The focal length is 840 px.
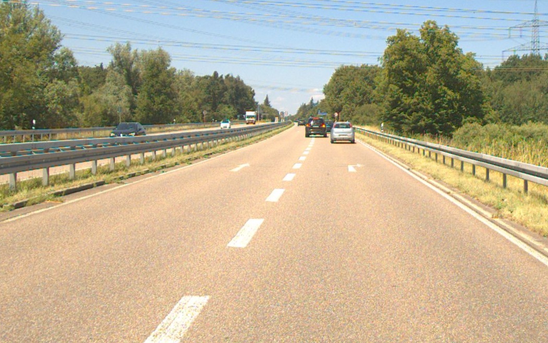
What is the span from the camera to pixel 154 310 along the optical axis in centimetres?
710

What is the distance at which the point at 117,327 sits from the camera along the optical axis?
6523mm

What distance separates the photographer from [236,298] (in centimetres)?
750

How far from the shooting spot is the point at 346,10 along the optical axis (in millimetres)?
57094

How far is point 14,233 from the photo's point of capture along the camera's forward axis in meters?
11.9

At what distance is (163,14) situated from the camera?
64.6 meters

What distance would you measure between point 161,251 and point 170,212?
13.9ft

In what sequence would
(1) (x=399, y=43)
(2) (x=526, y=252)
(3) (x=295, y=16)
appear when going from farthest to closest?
1. (1) (x=399, y=43)
2. (3) (x=295, y=16)
3. (2) (x=526, y=252)

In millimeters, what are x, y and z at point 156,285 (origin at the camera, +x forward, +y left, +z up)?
(8113, 1092, -1015)

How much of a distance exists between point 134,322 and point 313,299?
161cm

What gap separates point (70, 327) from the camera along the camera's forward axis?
21.3ft

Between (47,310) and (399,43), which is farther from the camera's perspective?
(399,43)

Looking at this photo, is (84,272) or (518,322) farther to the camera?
(84,272)

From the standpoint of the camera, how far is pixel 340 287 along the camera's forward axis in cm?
790

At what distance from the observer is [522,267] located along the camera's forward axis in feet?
29.1

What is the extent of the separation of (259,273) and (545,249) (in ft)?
12.0

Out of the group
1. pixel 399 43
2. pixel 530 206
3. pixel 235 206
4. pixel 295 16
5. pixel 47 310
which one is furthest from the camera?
pixel 399 43

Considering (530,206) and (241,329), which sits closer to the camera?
(241,329)

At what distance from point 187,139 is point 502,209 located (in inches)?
934

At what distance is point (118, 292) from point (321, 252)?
9.68 ft

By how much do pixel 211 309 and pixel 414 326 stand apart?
5.71ft

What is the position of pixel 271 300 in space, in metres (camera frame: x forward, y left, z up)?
(7.41, 0.01, -1.07)

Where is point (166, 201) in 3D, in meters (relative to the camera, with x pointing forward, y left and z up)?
(16.46, 2.05, -0.54)
